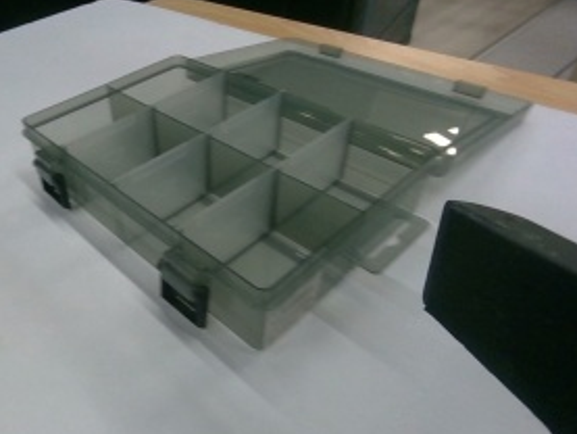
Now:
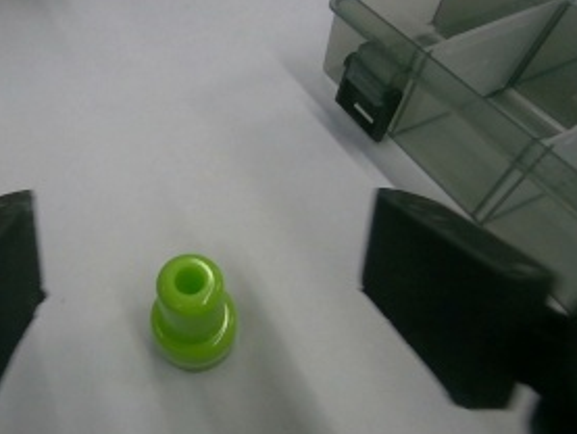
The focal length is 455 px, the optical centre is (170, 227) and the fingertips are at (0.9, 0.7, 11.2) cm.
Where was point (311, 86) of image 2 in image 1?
[34, 186]
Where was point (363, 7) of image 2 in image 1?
[36, 133]
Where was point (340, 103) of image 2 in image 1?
[46, 191]
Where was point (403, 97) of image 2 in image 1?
[65, 178]
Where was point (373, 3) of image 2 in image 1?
[44, 130]
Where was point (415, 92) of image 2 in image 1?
[74, 177]
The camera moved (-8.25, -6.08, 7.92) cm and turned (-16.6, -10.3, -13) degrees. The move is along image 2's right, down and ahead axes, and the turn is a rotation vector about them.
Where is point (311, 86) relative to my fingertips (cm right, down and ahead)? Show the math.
Same point in image 1: (34, 186)
Lens distortion: small
Corrected for the turn = (34, 186) rotated by (16.6, 10.3, 13) degrees = (141, 28)
Shift in x = 141 - 311 = -170 px
Pixels from centre = 141 - 170 = -29 px
Depth = (focal length * move right - pixels from centre * move ahead) / shift = (455 * (-8.25) - (-29) * 7.92) / (-170) = (-3753.75 - (-229.68)) / (-170) = -3524.07 / (-170) = 20.7 cm
Right of the camera = (x - centre x) * depth / focal length = (311 - 170) * 20.7 / 455 = 6.4 cm
Down from the camera = (y - centre y) * depth / focal length = (86 - 227) * 20.7 / 455 = -6.4 cm
From the fingertips = (right, down, depth) - fingertips = (6.4, -6.4, 20.7) - (0.9, 0.7, 11.2) = (5.5, -7.1, 9.5) cm
Between the fingers? no
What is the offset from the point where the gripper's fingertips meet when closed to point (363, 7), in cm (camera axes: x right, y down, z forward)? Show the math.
Same point in image 1: (36, 133)
Lens distortion: small
Corrected for the turn = (36, 133) rotated by (16.6, 10.3, 13) degrees = (153, -33)
Shift in x = 153 - 363 = -210 px
Pixels from centre = 153 - 170 = -17 px
Depth = (focal length * move right - pixels from centre * move ahead) / shift = (455 * (-8.25) - (-17) * 7.92) / (-210) = (-3753.75 - (-134.64)) / (-210) = -3619.11 / (-210) = 17.2 cm
Right of the camera = (x - centre x) * depth / focal length = (363 - 170) * 17.2 / 455 = 7.3 cm
Down from the camera = (y - centre y) * depth / focal length = (7 - 227) * 17.2 / 455 = -8.3 cm
From the fingertips = (right, down, depth) - fingertips = (7.3, -8.3, 17.2) - (0.9, 0.7, 11.2) = (6.4, -9.0, 6.0) cm
Between the fingers? no
